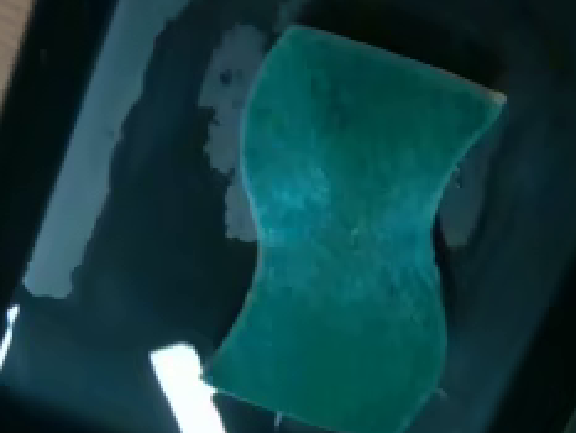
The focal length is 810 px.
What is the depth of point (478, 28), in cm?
25.2
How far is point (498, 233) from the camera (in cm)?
26.6
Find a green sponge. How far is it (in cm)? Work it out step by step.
Position in the image: (364, 120)
Endpoints: (303, 422), (386, 53)
Span in the image = sqrt((386 - 303)^2 + (422 - 53)^2) = 378 px
Actual span: about 11.4 cm
Distance = focal length * actual span / span in the image = 810 * 11.4 / 378 = 24.4 cm
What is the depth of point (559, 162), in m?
0.260
